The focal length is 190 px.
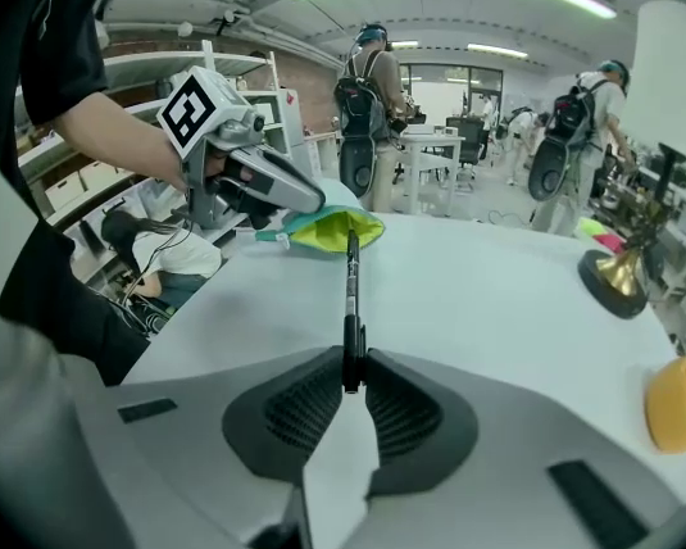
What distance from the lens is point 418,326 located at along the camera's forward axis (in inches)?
7.07

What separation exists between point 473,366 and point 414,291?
0.322 feet

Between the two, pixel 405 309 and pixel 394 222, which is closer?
pixel 405 309

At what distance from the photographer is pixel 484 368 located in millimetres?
136

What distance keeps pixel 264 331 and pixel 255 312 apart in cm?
3.2

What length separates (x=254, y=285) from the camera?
0.253m

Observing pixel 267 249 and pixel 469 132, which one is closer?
pixel 267 249

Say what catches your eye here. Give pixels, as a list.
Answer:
- pouch (328, 231)
- pen (350, 298)

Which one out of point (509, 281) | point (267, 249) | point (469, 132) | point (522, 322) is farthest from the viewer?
point (469, 132)

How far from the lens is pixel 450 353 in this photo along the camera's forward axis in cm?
15.4

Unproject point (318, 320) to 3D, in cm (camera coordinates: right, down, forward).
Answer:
(-2.6, 4.8, 20.2)

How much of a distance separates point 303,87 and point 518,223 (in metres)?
4.456

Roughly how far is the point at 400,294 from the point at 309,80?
16.606ft

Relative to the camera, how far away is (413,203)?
149.5 cm

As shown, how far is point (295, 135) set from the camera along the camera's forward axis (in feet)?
8.074

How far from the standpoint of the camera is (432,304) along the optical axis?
19.5cm

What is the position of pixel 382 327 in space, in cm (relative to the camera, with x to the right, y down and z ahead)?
(3.8, 5.2, 18.5)

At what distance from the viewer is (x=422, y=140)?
1.166 meters
